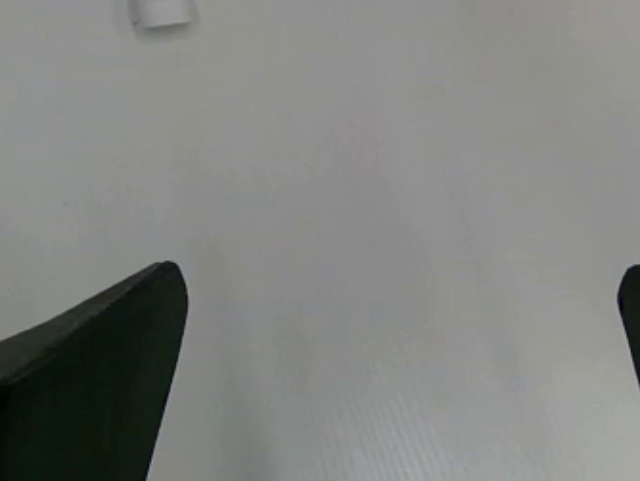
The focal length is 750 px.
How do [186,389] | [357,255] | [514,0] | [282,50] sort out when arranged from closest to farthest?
[186,389]
[357,255]
[282,50]
[514,0]

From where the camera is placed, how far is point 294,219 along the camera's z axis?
414 mm

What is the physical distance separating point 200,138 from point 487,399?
211 millimetres

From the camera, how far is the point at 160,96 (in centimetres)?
42.8

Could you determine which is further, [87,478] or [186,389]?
[186,389]

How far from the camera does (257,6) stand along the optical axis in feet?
1.487

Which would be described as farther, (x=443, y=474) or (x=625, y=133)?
(x=625, y=133)

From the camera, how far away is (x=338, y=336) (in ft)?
1.305

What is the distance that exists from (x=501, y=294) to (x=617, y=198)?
0.338 ft

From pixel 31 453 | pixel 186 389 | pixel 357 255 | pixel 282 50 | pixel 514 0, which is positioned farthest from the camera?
pixel 514 0

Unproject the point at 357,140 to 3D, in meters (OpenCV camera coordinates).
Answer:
(0.022, -0.058, 0.434)

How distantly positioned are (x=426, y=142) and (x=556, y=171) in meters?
0.083

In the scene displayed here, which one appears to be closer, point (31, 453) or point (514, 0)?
point (31, 453)

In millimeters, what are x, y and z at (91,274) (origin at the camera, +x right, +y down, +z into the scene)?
(-113, 16, 393)

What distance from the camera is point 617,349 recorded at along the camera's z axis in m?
0.412

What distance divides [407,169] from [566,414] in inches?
6.39

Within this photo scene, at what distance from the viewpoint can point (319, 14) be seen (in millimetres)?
458

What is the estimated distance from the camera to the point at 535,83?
1.512 feet

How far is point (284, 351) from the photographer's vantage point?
392 millimetres

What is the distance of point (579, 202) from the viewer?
1.438 feet

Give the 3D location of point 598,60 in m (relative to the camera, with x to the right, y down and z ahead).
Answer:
(0.186, -0.120, 0.473)

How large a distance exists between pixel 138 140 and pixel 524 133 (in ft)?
0.741

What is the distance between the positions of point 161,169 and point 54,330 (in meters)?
0.311
